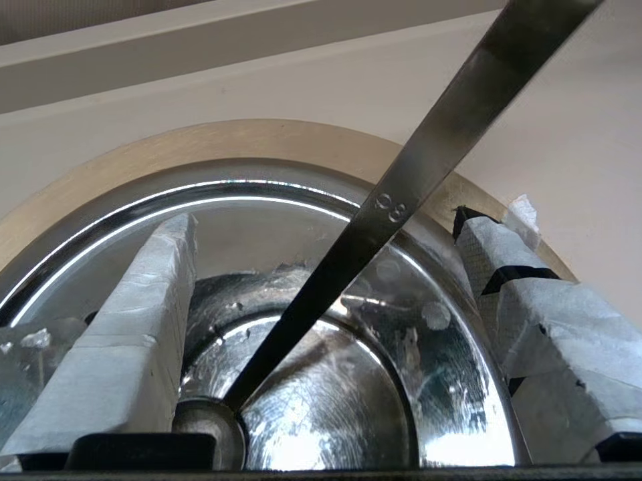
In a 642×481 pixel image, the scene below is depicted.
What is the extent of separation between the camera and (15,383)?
0.13 metres

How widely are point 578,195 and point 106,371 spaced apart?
18.8 centimetres

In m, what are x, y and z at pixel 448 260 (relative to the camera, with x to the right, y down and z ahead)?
(0.049, 0.007, 0.169)

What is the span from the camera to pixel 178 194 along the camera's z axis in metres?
0.19

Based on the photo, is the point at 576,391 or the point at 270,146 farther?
the point at 270,146

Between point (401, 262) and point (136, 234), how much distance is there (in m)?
0.11

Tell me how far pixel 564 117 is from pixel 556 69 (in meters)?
0.03

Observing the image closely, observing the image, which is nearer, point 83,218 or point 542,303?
point 542,303

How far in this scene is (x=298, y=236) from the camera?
18.9 centimetres

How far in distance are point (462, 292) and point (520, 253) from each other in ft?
0.21

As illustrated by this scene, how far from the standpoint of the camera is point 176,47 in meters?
0.21

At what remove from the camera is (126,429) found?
6.2 centimetres

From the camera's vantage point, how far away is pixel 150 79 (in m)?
0.22

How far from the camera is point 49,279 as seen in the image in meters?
0.17

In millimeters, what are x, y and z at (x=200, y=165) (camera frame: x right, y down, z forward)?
(-56, -35, 195)

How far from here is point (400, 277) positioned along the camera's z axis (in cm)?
17.6

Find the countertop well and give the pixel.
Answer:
(334,401)

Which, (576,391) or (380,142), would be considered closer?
(576,391)
